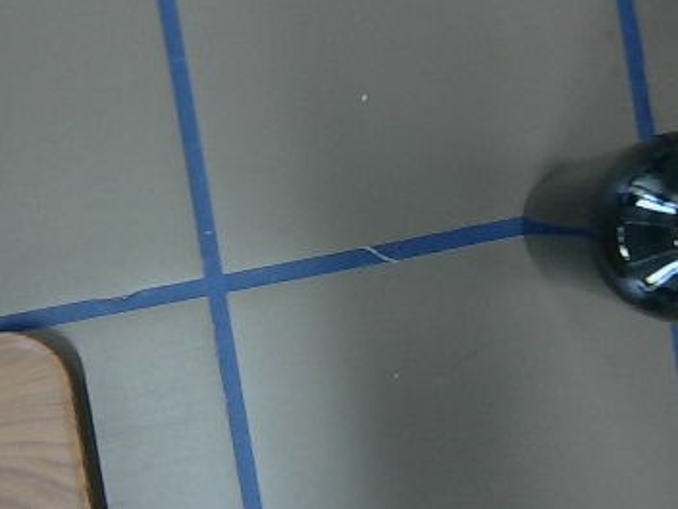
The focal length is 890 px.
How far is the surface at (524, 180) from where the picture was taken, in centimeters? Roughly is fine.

Looks like 48 cm.

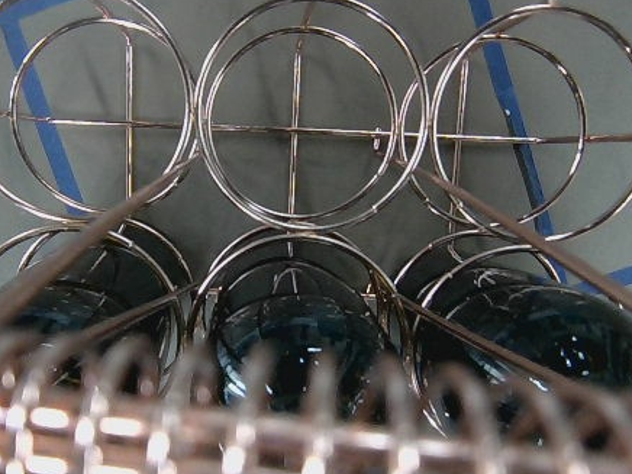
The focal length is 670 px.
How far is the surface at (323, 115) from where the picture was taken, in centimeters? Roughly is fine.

Looks like 36 cm.

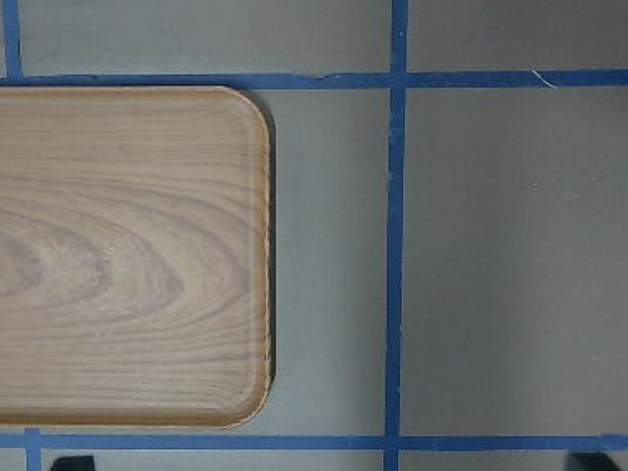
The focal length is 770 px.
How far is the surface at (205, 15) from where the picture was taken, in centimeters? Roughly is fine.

Looks like 47 cm.

